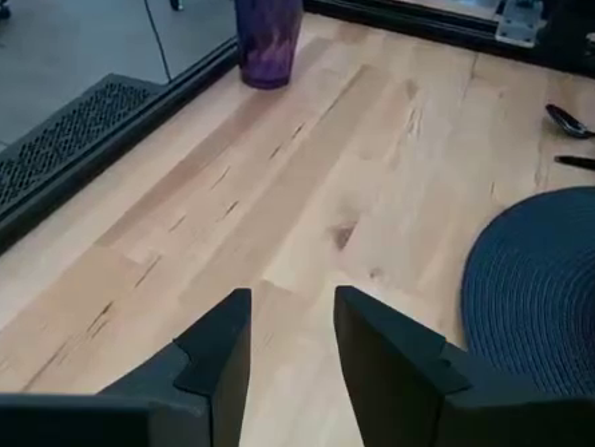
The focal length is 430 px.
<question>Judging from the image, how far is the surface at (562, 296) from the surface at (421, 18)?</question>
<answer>0.496 m</answer>
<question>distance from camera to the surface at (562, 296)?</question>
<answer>0.339 m</answer>
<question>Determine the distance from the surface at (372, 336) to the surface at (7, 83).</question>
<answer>2.553 m</answer>
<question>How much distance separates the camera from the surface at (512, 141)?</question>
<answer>0.488 m</answer>
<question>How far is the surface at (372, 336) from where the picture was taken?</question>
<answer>0.081 m</answer>
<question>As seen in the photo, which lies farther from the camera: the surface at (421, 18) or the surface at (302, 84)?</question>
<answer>the surface at (421, 18)</answer>
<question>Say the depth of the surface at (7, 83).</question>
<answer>2.043 m</answer>
